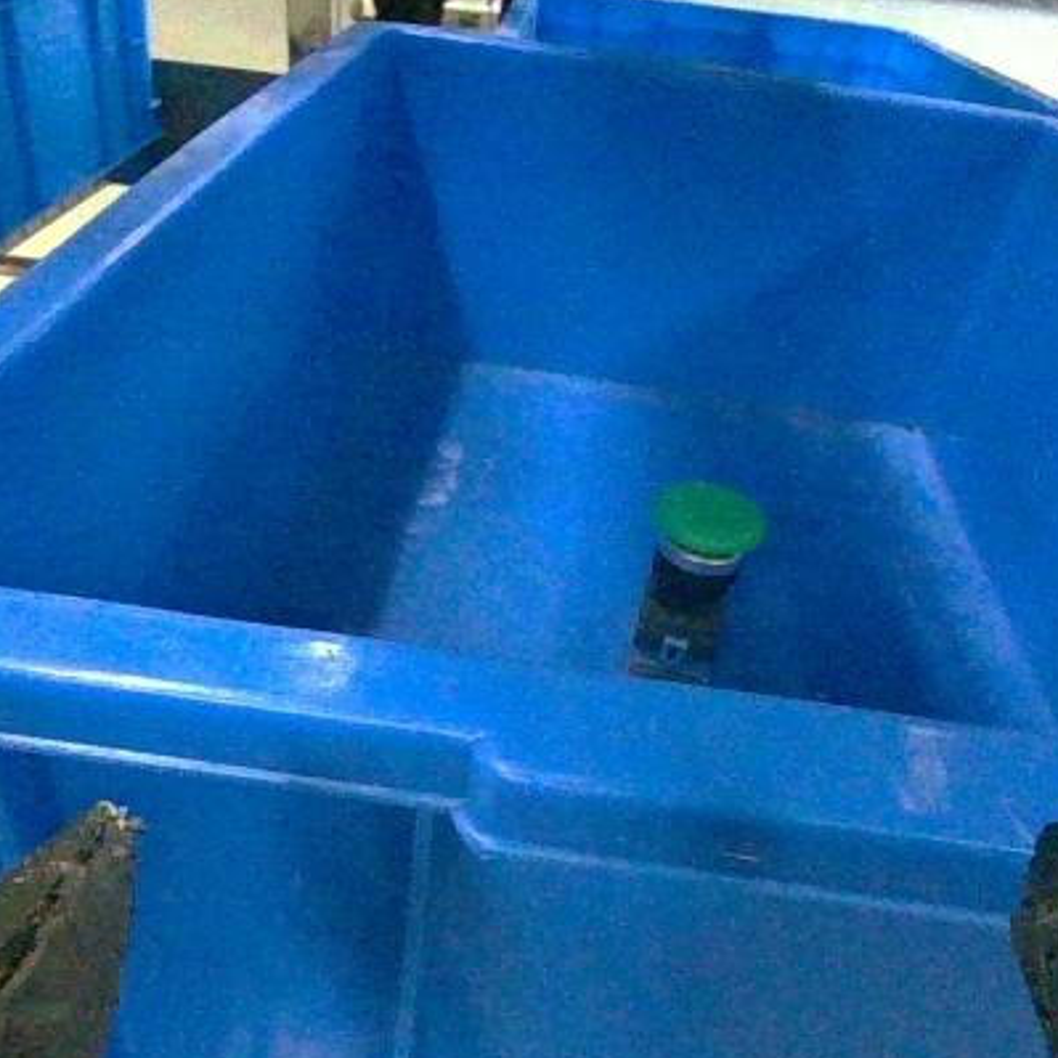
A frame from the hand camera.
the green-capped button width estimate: 0.038 m
